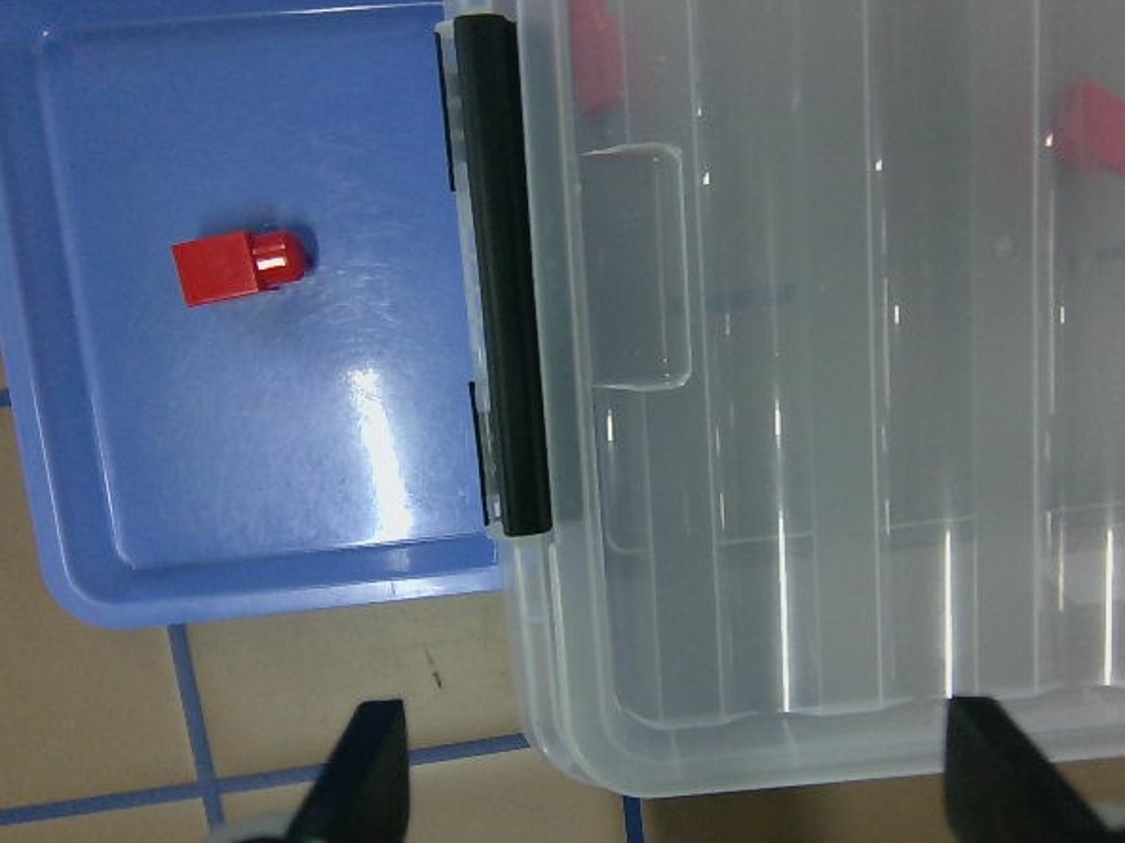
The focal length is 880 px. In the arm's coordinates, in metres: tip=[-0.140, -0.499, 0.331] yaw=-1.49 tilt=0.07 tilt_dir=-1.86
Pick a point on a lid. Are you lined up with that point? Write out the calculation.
Lid: pixel (263, 452)
Spot straight below the gripper: (598, 419)
Error right in the picture ≈ -0.181 m
Error up in the picture ≈ -0.015 m
Picture right, in the arm's axes = (cos(yaw), sin(yaw)) = (cos(-1.49), sin(-1.49)) = (0.081, -0.997)
Picture up, in the arm's axes = (-sin(yaw), cos(yaw)) = (0.997, 0.081)
Move = error right * picture right + error up * picture up = -0.181 * (0.081, -0.997) + (-0.015) * (0.997, 0.081) = (-0.030, 0.179) m
Target = tip + move = (-0.140, -0.499) + (-0.030, 0.179) = (-0.170, -0.320) m
Length of the move = sqrt((-0.030)^2 + 0.179^2) = 0.181 m
Lined up (within 0.02 m)? 0.181 >= 0.02, so no
